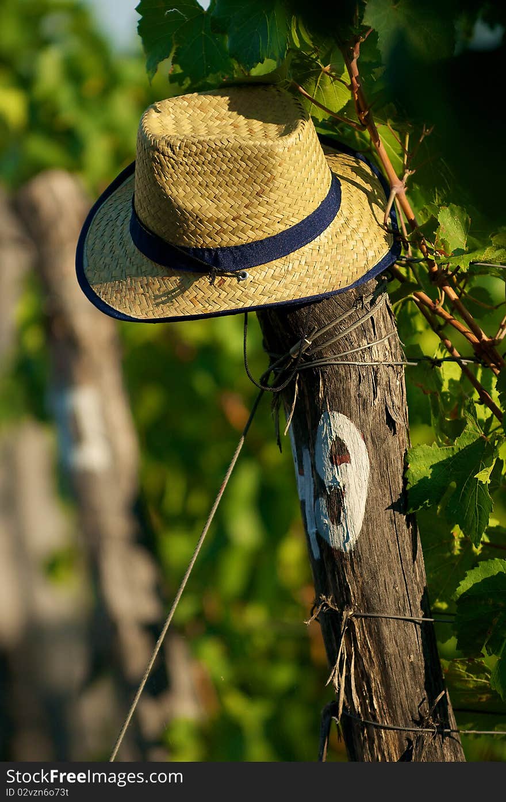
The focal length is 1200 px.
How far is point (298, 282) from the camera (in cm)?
124.4
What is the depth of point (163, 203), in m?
1.26
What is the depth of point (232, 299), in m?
1.25
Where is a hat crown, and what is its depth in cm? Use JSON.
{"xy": [227, 166], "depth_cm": 122.4}
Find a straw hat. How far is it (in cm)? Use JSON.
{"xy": [231, 213], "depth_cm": 124.5}
